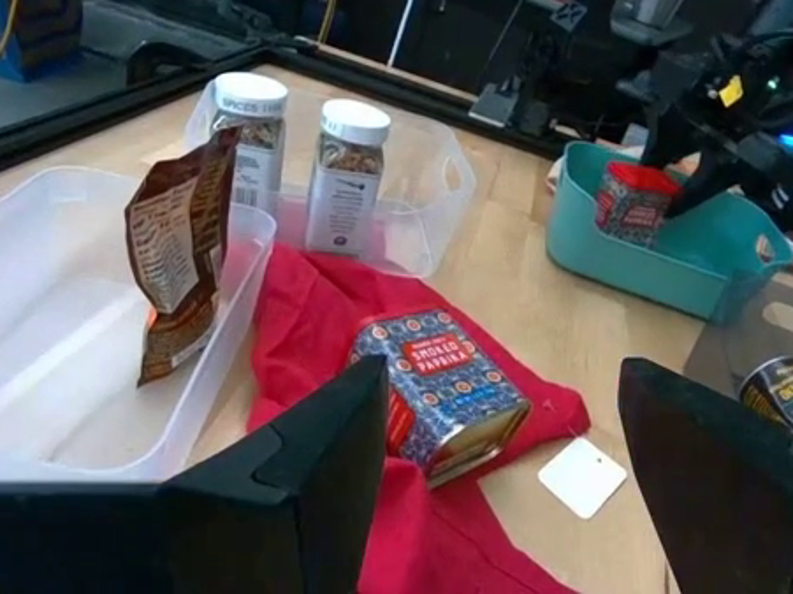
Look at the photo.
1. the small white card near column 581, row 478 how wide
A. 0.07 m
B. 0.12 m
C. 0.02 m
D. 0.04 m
D
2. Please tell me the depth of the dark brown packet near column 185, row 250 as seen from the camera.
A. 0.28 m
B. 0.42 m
A
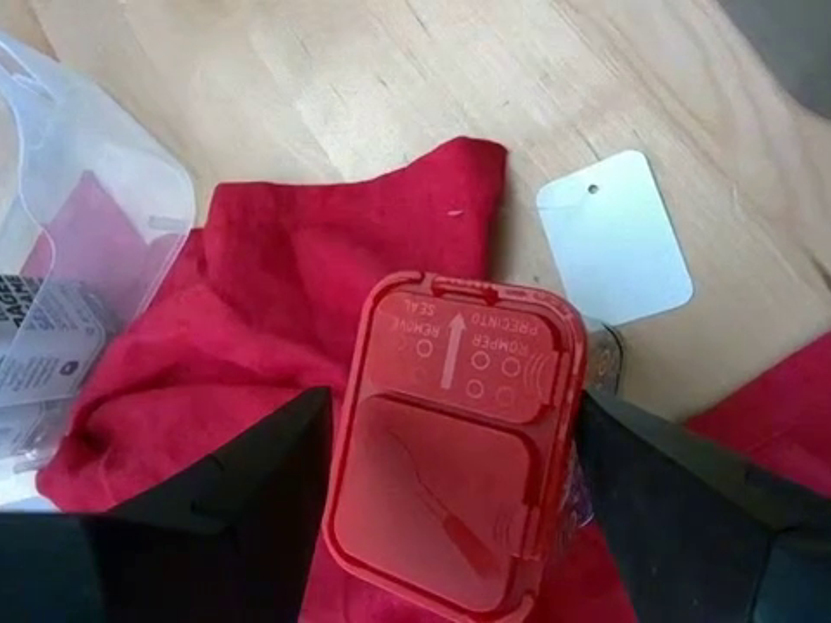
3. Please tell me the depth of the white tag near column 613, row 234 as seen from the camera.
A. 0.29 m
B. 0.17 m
B
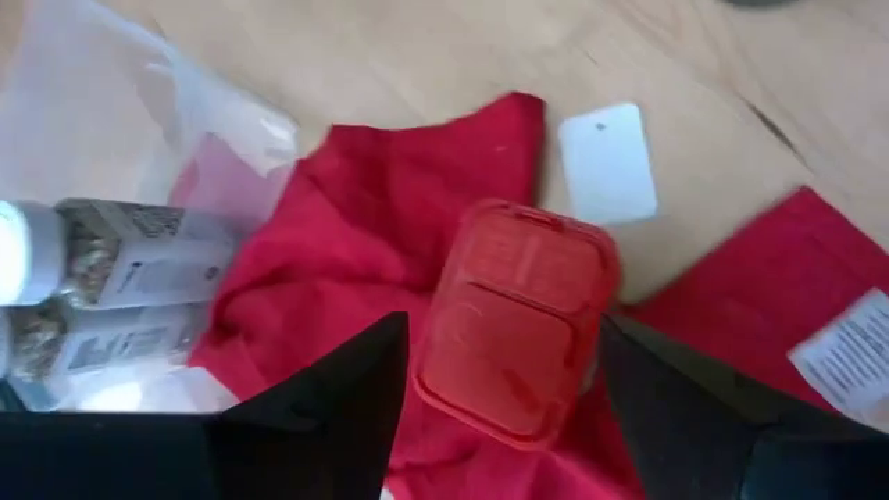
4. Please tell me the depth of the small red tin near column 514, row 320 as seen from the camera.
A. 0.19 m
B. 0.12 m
B
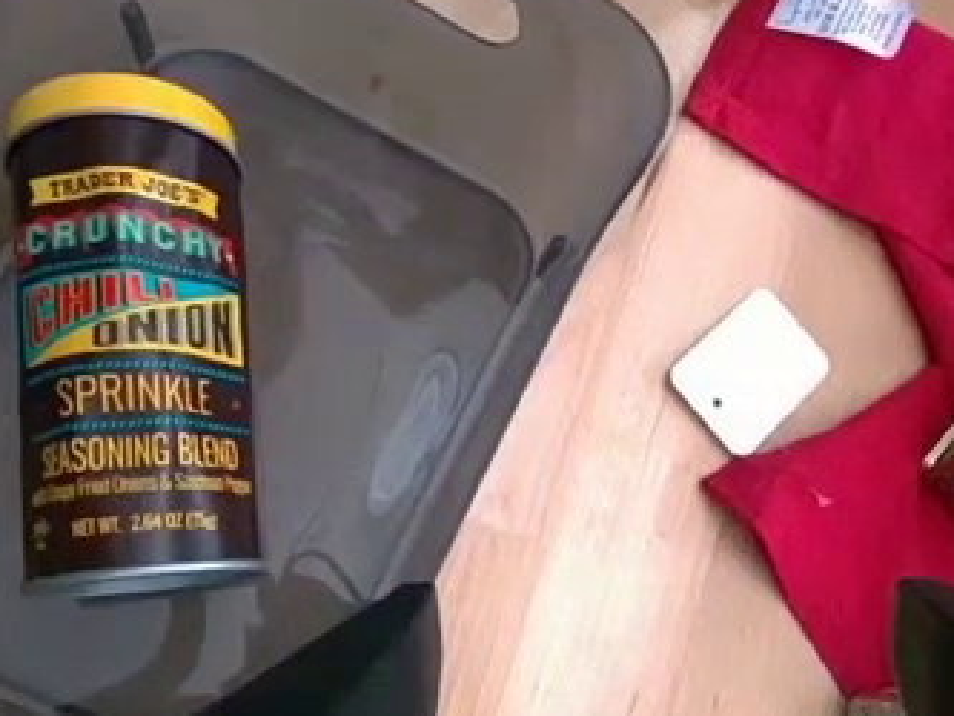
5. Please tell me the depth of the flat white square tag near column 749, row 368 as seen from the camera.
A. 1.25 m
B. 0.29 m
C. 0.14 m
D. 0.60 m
B
